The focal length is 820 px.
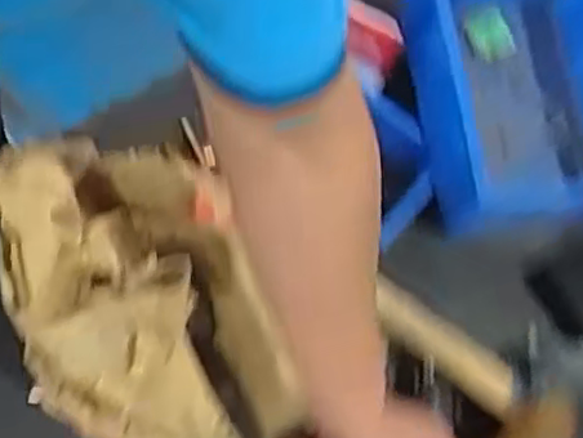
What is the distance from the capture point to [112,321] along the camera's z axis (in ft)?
1.857

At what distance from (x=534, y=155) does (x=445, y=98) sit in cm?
12.5

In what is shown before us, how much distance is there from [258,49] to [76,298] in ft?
1.030

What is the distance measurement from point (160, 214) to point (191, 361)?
0.129m

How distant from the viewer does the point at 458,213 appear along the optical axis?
73.5 centimetres

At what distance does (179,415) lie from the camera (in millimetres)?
638

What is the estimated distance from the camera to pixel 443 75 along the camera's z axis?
761mm

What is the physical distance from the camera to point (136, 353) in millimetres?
582

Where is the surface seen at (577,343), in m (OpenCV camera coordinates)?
(0.243, 0.106, 0.714)

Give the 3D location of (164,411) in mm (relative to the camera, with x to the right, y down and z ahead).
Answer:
(-98, 149, 625)

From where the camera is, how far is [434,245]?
773mm

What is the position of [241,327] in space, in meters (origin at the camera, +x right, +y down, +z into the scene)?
(-0.043, 0.094, 0.705)

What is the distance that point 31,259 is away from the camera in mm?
575

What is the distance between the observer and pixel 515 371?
0.713 metres

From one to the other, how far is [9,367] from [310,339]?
387 millimetres

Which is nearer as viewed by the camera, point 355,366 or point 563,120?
point 355,366

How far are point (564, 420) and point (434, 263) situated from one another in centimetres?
17.5

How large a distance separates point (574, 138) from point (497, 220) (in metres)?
0.127

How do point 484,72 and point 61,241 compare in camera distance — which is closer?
point 61,241

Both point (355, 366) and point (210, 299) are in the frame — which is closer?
point (355, 366)

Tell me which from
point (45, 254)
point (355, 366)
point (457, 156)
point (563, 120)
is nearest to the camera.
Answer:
point (355, 366)

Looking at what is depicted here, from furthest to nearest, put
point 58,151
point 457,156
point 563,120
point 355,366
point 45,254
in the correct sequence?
point 563,120, point 457,156, point 58,151, point 45,254, point 355,366

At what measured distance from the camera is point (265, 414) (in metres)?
0.701
